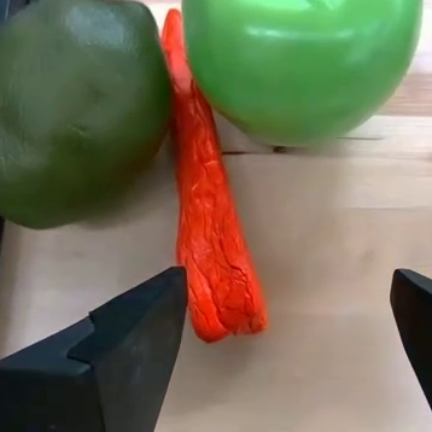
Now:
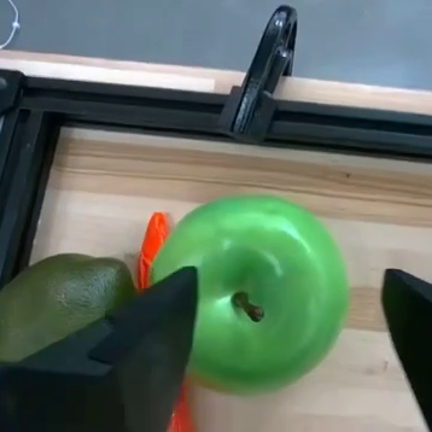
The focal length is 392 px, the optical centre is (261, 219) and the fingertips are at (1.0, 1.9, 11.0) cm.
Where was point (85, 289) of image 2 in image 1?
[102, 28]
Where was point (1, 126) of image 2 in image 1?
out of view
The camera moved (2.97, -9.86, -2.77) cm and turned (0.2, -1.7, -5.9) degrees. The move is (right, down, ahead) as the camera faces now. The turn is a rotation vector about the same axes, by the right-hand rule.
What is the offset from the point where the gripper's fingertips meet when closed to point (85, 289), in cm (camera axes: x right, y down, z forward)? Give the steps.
In image 1: (102, 28)
Lens distortion: small
Without the rotation = (102, 28) rotated by (-0.2, 1.7, 5.9) degrees = (136, 17)
Disparity in y = 17 - 289 = -272 px
Pixels from centre = 17 - 219 = -202 px
Depth = (focal length * move down - pixels from centre * move ahead) / disparity = (392 * (-9.86) - (-202) * (-2.77)) / (-272) = (-3865.12 - 559.54) / (-272) = -4424.66 / (-272) = 16.3 cm
Right of the camera = (x - centre x) * depth / focal length = (85 - 261) * 16.3 / 392 = -7.3 cm
Down from the camera = (y - centre y) * depth / focal length = (289 - 219) * 16.3 / 392 = 2.9 cm
Offset = (right, down, depth) - fingertips = (-7.3, 2.9, 16.3) - (1.0, 1.9, 11.0) = (-8.3, 1.0, 5.3) cm
If I closed now, would that point be between the fingertips? no
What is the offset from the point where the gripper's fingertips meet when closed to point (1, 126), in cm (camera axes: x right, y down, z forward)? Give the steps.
In image 1: out of view, so can't triangulate
Estimated depth: about 21.2 cm
Right of the camera: about -14.3 cm
Down from the camera: about -5.1 cm
Offset = (right, down, depth) - fingertips = (-14.3, -5.1, 21.2) - (1.0, 1.9, 11.0) = (-15.3, -7.0, 10.2) cm
If I closed now, would that point be between the fingertips? no
